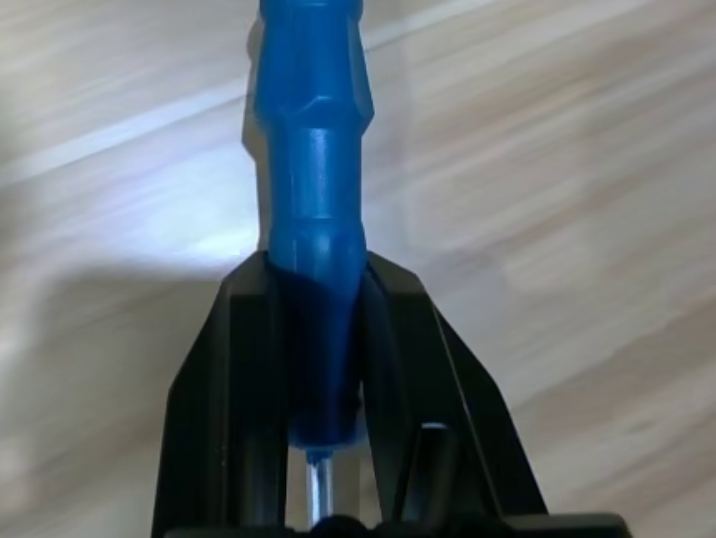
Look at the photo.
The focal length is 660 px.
What distance is there between the slim blue-handled screwdriver at (313, 174) and pixel (320, 234)? (Unit: millimeters)
Answer: 11 millimeters
how far is pixel (660, 55) from pixel (320, 42) in real life
(Unit: millimeters)
Answer: 108 millimeters
camera to the slim blue-handled screwdriver at (313, 174) distance pls
(Unit: millimeters)
Answer: 119 millimeters
Could you estimate how far pixel (706, 495) is from the camera? (Unit: millimeters)
Answer: 176 millimeters
Where along the depth axis is pixel (2, 37), counting from the camera? (Unit: millimeters)
Answer: 139 millimeters
Estimate how far from the lens pixel (320, 234) is. (Unit: millimeters)
Answer: 118 millimeters
is pixel (660, 55) closer than 430 millimeters to the camera
Yes or no?
Answer: Yes
